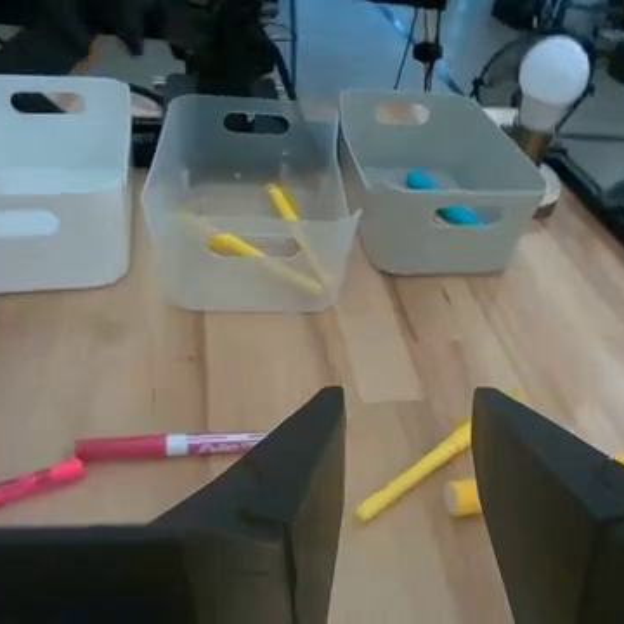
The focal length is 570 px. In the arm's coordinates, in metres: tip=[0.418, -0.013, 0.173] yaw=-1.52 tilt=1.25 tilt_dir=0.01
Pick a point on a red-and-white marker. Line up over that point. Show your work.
Red-and-white marker: pixel (163, 444)
Spot straight below the gripper: below the picture
Error right in the picture: about -0.096 m
Error up in the picture: about 0.116 m
Picture right, in the arm's axes = (cos(yaw), sin(yaw)) = (cos(-1.52), sin(-1.52)) = (0.051, -0.999)
Picture up, in the arm's axes = (-sin(yaw), cos(yaw)) = (0.999, 0.051)
Move = error right * picture right + error up * picture up = -0.096 * (0.051, -0.999) + 0.116 * (0.999, 0.051) = (0.111, 0.102) m
Goal = tip + move = (0.418, -0.013) + (0.111, 0.102) = (0.529, 0.089) m
Distance to move = sqrt(0.111^2 + 0.102^2) = 0.151 m
Lined up before moving (within 0.02 m)? 0.151 >= 0.02, so no
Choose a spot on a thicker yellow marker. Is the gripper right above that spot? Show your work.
Thicker yellow marker: pixel (279, 196)
Spot straight below the gripper: below the picture
Error right in the picture: about -0.065 m
Error up in the picture: about 0.381 m
Picture right, in the arm's axes = (cos(yaw), sin(yaw)) = (cos(-1.52), sin(-1.52)) = (0.051, -0.999)
Picture up, in the arm's axes = (-sin(yaw), cos(yaw)) = (0.999, 0.051)
Move = error right * picture right + error up * picture up = -0.065 * (0.051, -0.999) + 0.381 * (0.999, 0.051) = (0.377, 0.084) m
Goal = tip + move = (0.418, -0.013) + (0.377, 0.084) = (0.795, 0.071) m
Distance to move = sqrt(0.377^2 + 0.084^2) = 0.386 m
Lined up (within 0.02 m)? 0.386 >= 0.02, so no
